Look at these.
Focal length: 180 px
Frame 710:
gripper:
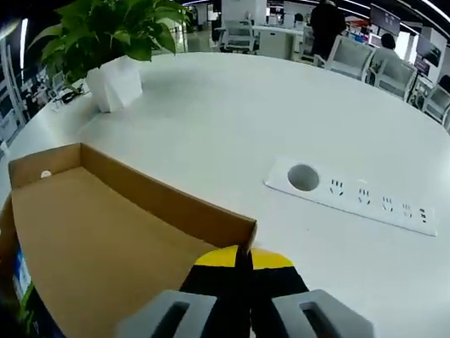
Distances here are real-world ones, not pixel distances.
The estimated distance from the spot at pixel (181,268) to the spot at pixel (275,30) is 115.4 in.
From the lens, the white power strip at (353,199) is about 6.9 in away.
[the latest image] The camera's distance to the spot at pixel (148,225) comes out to 6.8 in.
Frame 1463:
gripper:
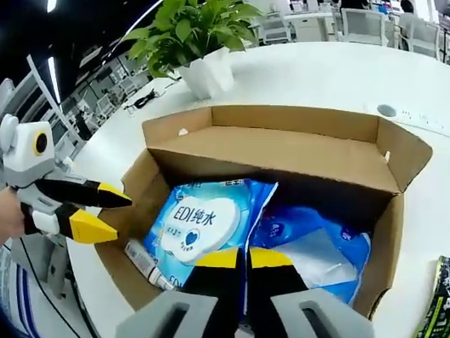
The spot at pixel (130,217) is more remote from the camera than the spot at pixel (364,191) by 5.5 in.
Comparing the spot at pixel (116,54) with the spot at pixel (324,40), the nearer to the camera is the spot at pixel (324,40).
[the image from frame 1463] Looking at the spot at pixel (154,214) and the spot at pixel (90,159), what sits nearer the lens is the spot at pixel (154,214).
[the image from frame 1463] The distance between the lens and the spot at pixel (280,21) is 79.8 in.
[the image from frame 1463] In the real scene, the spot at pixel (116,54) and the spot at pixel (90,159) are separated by 242.9 in, point to point.
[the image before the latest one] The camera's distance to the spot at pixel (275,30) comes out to 78.6 in.
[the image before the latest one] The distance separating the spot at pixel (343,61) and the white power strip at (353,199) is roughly 70.0 in.
